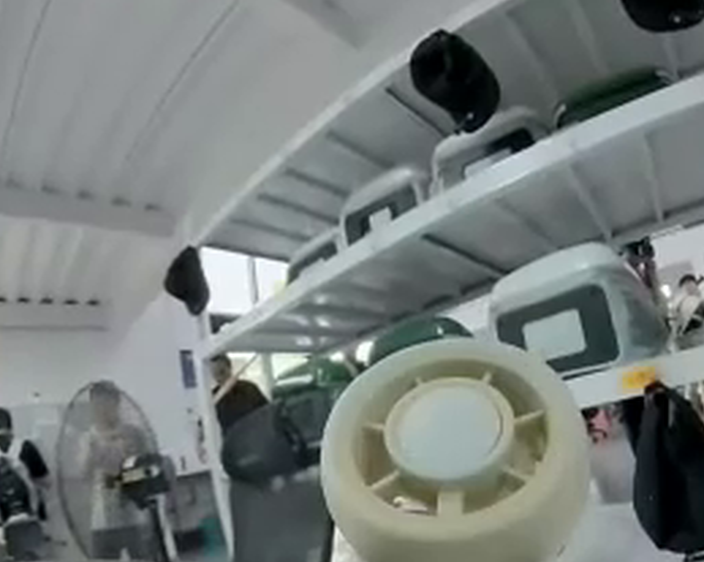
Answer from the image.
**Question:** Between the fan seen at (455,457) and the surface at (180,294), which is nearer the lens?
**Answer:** The fan seen at (455,457)

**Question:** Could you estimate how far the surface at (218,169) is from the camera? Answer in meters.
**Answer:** Roughly 2.80 m

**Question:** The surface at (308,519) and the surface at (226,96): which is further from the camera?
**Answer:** The surface at (226,96)

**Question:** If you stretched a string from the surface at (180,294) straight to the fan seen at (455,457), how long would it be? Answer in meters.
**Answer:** Roughly 1.54 m

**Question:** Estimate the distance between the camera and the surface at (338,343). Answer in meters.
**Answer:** Roughly 1.70 m

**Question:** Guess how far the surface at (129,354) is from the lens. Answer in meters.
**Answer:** Roughly 4.13 m

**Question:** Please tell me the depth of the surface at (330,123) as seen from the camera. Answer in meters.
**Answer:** Roughly 1.14 m

